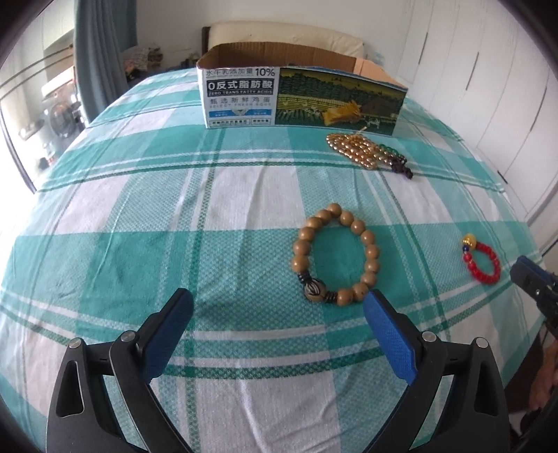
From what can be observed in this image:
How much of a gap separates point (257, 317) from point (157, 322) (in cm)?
5.8

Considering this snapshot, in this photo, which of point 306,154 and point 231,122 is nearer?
point 306,154

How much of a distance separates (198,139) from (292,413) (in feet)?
0.87

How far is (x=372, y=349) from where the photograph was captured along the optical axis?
0.351 feet

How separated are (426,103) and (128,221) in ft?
8.99

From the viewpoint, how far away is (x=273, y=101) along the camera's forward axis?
0.22 m

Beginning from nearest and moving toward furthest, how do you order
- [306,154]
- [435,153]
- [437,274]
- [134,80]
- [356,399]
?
1. [356,399]
2. [437,274]
3. [306,154]
4. [435,153]
5. [134,80]

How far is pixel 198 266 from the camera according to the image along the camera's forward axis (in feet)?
0.43

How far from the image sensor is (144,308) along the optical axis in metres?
0.11

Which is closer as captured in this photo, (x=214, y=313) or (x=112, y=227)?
(x=214, y=313)

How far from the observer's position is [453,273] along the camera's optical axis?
14.2 centimetres

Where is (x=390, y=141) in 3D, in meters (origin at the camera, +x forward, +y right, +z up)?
(0.267, 0.166, 0.132)

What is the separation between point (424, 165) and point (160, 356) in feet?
1.12

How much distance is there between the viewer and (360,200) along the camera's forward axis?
182 mm

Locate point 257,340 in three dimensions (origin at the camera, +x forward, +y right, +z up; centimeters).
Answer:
(10.8, -1.1, -6.1)

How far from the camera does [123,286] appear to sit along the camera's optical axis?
115 mm

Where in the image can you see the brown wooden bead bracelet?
[335,256]

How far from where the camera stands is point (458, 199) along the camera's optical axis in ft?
0.69
